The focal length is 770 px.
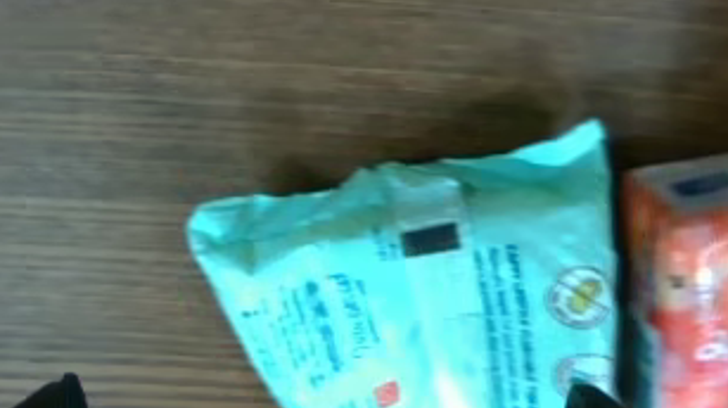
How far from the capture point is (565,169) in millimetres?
152

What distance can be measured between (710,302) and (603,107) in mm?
42

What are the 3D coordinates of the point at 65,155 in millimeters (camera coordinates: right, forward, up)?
(-64, 160, 10)

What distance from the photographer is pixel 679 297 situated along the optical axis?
15.1 cm

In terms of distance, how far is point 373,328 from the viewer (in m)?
0.146

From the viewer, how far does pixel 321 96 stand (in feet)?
0.508

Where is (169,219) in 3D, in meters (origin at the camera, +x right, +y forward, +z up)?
(-0.043, 0.169, -0.003)

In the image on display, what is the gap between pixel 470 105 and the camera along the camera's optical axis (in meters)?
0.157

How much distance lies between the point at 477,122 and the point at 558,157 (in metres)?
0.018

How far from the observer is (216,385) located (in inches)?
7.56

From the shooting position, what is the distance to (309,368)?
14.8 cm

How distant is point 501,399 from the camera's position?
0.156 metres

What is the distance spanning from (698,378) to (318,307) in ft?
0.251

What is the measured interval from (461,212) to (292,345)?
4.0 cm

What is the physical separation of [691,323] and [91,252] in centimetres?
12.6

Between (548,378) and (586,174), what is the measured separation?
41mm

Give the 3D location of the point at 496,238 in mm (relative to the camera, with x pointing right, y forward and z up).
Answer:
(24, 144, -6)

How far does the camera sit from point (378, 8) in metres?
0.146

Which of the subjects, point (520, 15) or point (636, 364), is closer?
point (520, 15)

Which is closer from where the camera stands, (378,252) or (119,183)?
(378,252)
